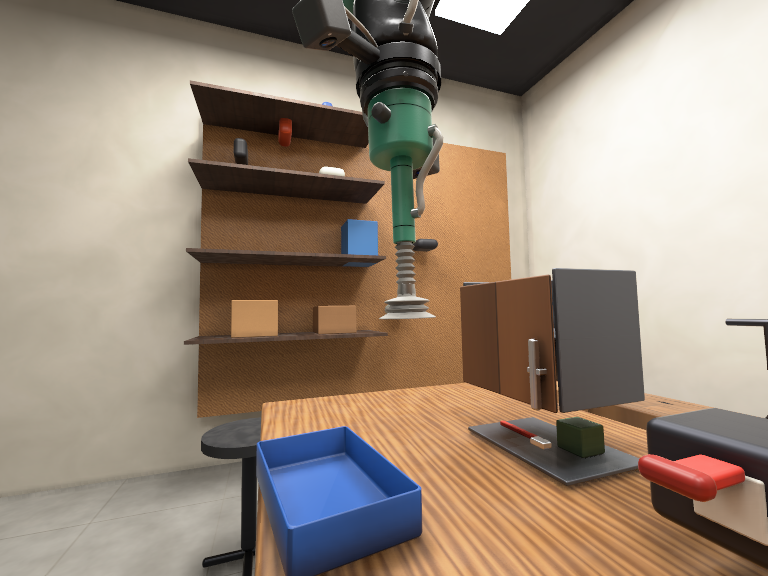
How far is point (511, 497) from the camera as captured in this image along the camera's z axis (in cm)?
48.2

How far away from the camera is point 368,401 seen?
1.012m

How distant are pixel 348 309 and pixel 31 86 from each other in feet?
7.831

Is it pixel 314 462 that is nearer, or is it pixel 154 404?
pixel 314 462

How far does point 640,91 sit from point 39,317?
409.3 centimetres

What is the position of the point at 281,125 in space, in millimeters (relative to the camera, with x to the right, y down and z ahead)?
(-679, -1077, 2244)

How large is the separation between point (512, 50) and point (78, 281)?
357.0cm

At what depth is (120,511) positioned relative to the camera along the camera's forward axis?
1752mm

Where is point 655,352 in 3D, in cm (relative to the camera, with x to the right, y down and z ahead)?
(176.2, 41.9, 219.8)

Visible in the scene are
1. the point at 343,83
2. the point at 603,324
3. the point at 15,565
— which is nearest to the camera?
the point at 603,324

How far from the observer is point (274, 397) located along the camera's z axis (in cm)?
232.7

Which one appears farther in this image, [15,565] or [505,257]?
[505,257]

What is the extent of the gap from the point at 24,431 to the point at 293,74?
2926 mm

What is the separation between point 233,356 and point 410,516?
2.143 meters

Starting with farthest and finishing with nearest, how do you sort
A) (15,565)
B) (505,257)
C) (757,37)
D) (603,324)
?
(505,257) → (757,37) → (15,565) → (603,324)

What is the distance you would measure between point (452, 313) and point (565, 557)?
8.190 feet

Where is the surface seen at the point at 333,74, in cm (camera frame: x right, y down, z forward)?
(-40.9, -172.8, 274.1)

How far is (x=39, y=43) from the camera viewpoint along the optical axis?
2.116 metres

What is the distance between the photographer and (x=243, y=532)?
1.358m

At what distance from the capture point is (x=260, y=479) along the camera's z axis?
20.07 inches

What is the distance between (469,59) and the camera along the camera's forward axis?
2.863 metres

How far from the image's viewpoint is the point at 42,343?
2017 mm

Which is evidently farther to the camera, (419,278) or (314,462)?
(419,278)
